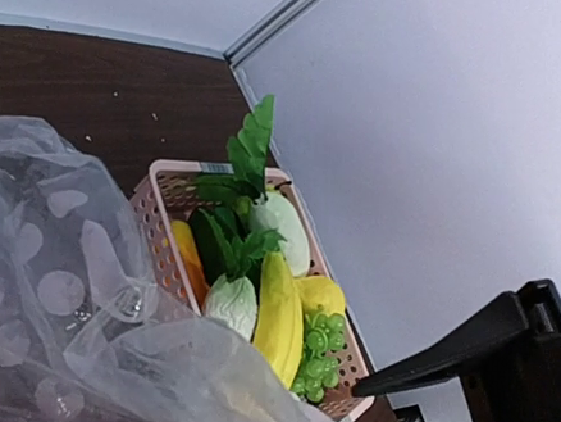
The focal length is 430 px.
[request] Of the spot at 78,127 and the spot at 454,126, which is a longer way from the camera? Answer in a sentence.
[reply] The spot at 454,126 is the farther one.
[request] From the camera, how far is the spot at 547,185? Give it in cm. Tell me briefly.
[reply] Somewhere near 53.4 cm.
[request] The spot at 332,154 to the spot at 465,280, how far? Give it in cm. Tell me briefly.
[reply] Somewhere around 29.2 cm.
